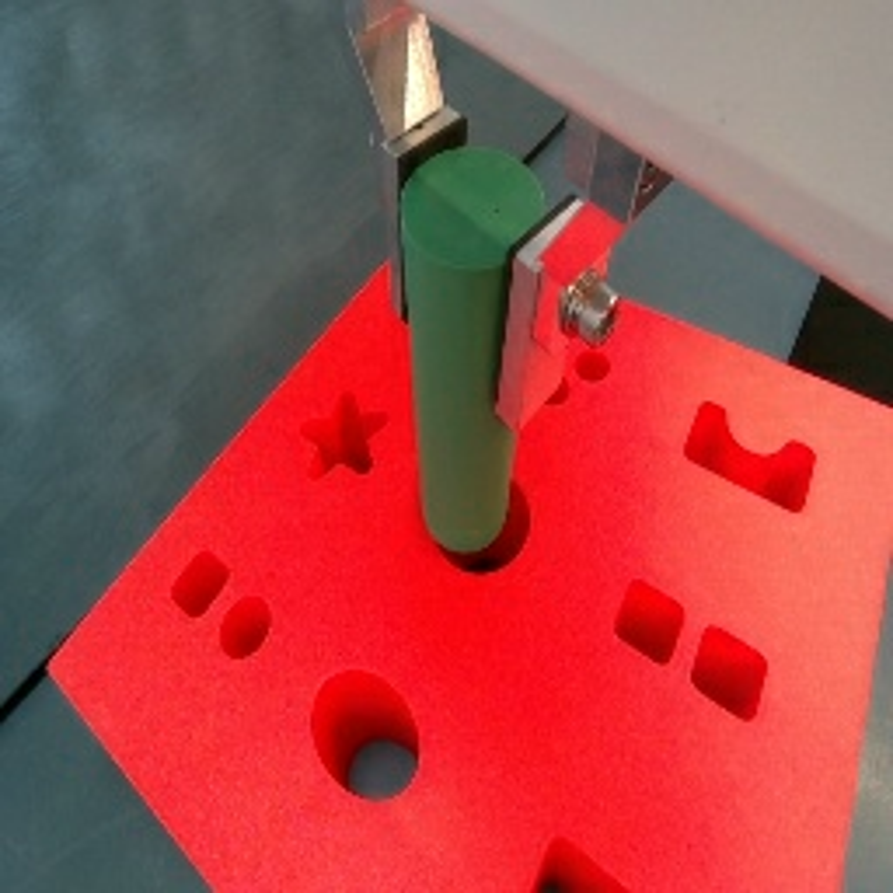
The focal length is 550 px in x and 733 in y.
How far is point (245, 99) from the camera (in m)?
0.303
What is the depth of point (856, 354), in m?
0.251
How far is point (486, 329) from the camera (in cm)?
12.1
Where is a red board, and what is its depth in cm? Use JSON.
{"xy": [668, 685], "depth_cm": 16.3}
